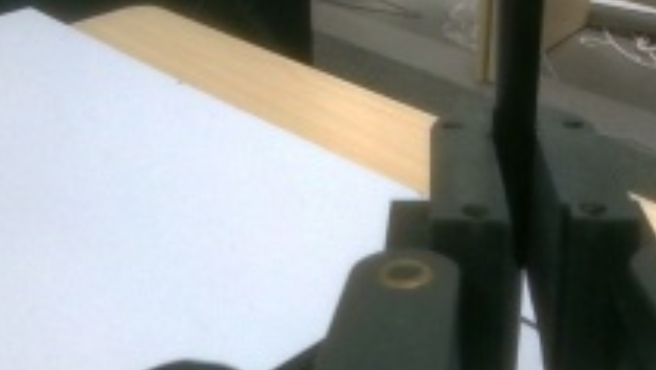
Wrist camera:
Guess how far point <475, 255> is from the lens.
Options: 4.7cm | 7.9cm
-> 7.9cm
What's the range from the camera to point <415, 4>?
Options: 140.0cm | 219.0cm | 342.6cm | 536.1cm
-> 219.0cm
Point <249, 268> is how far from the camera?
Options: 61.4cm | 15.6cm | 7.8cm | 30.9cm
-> 30.9cm
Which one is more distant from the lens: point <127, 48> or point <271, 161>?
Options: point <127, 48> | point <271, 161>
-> point <127, 48>
